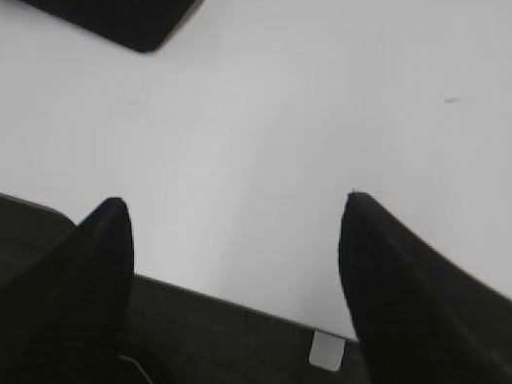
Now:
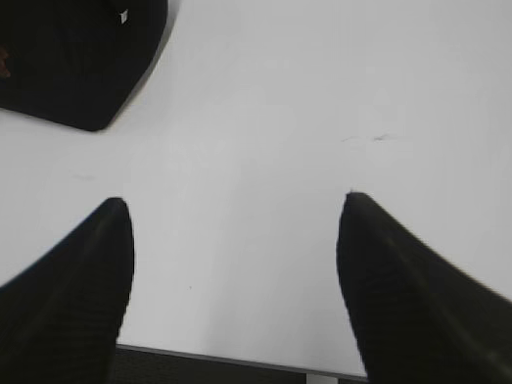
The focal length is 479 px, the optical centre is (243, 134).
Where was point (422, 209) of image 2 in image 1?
[489, 184]
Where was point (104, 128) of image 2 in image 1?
[153, 50]
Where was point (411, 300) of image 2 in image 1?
on the gripper
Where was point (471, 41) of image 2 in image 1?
out of view
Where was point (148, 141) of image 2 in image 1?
[199, 70]
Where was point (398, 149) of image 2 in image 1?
[475, 114]
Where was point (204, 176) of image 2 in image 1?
[254, 116]
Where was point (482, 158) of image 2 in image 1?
out of view
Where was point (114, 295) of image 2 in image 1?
on the gripper
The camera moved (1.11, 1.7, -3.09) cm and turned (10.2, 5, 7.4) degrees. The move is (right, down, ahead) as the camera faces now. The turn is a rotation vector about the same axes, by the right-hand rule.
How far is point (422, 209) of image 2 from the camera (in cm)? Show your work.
In image 1: (489, 184)
Lens distortion: small
Corrected for the turn = (489, 184) rotated by (-10.2, -5, -7.4) degrees = (454, 239)
Parallax in x = 454 - 422 = 32 px
Pixels from centre = 454 - 243 = 211 px
Depth = (focal length · move right - pixels from centre · move ahead) / parallax = (479 · 1.11 - 211 · (-3.09)) / 32 = (531.69 - (-651.99)) / 32 = 1183.68 / 32 = 37.0 cm
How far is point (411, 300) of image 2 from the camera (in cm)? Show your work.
In image 1: it moves with the camera, so can't triangulate
Depth by eye ≈ 7.8 cm
